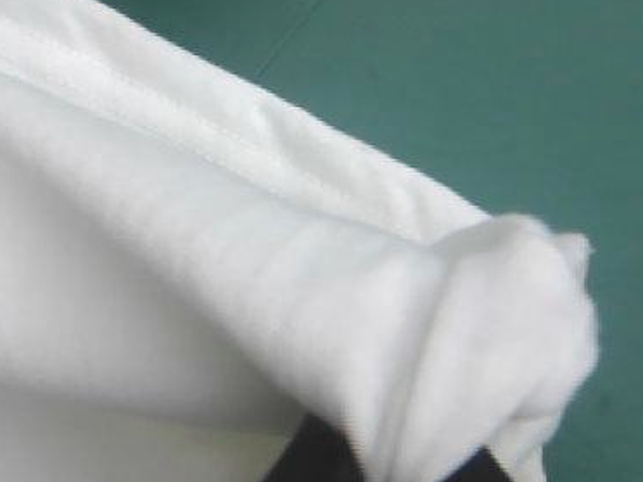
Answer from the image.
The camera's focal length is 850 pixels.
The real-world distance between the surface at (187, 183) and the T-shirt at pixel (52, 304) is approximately 3.5cm.
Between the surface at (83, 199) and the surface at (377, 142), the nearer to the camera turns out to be the surface at (83, 199).
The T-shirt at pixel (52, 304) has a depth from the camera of 16.7cm.
